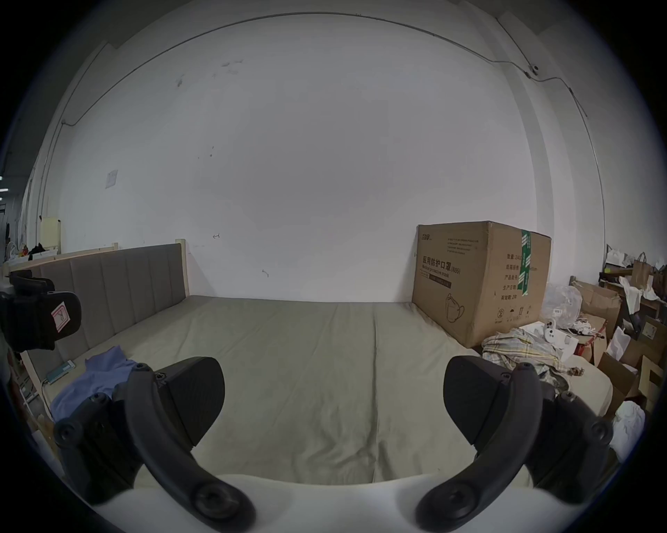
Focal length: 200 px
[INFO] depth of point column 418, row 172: 1073 millimetres
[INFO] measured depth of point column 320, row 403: 400 millimetres
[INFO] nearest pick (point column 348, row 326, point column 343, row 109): point column 348, row 326
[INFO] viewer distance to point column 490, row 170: 1049 millimetres
